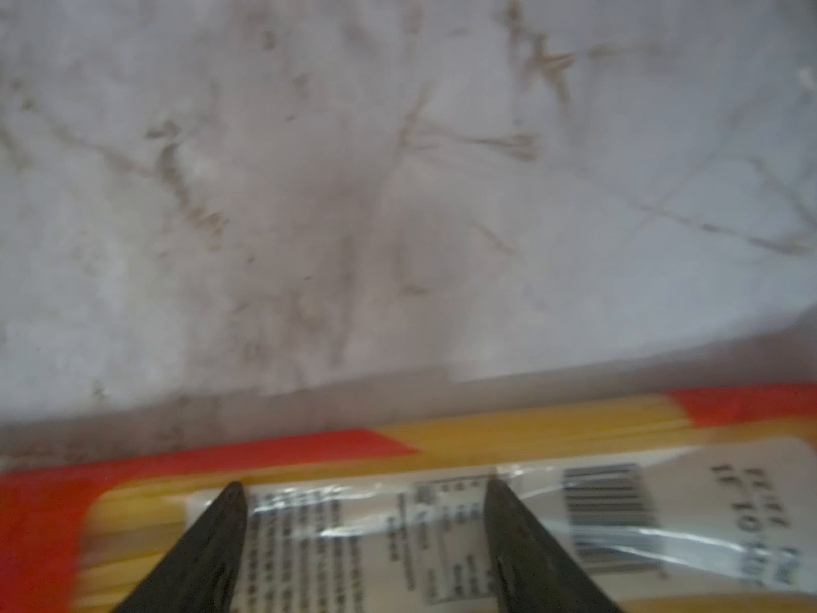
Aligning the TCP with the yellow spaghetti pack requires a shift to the right.
